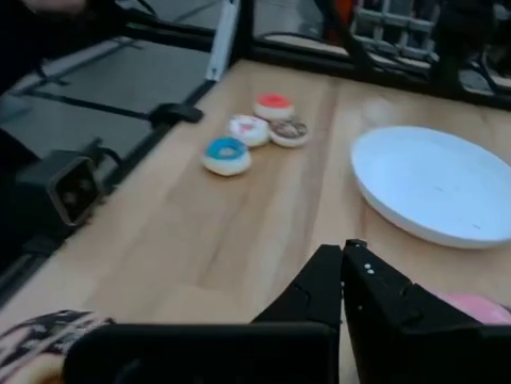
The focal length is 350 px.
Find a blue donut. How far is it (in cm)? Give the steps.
Location: (224, 143)
Opposite edges: (208, 148), (246, 148)
Size in the image = 246 - 208 = 38 px
True size: about 3.8 cm
Depth = focal length * true size / size in the image = 350 * 3.8 / 38 = 35.0 cm
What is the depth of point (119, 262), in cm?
24.8
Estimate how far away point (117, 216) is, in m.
0.281
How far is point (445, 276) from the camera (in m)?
0.282
